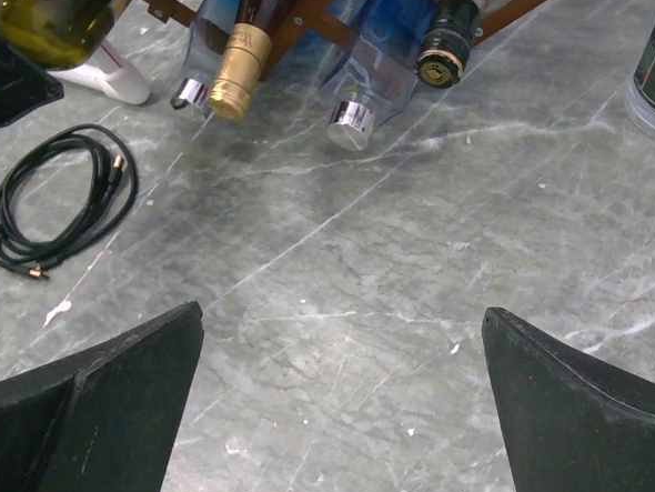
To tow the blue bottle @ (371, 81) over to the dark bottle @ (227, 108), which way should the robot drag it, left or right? left
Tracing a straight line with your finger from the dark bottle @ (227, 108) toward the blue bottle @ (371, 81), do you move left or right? right
